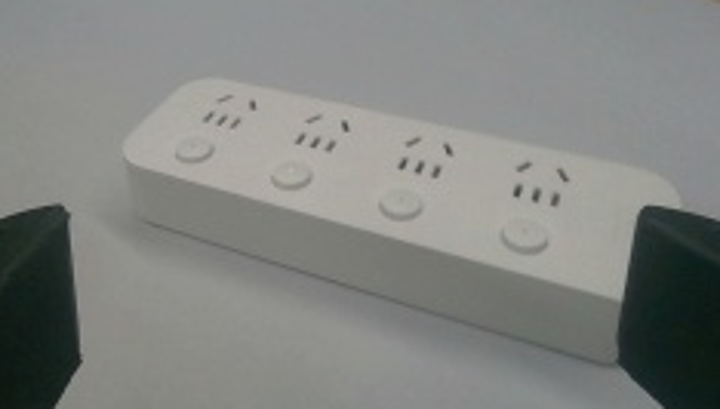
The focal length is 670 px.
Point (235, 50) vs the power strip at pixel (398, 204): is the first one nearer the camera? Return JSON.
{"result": false}
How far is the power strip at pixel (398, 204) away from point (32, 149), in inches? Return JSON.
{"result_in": 7.3}
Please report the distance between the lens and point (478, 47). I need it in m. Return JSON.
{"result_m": 0.387}
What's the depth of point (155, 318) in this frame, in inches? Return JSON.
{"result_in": 9.3}
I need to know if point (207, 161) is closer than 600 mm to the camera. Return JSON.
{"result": true}
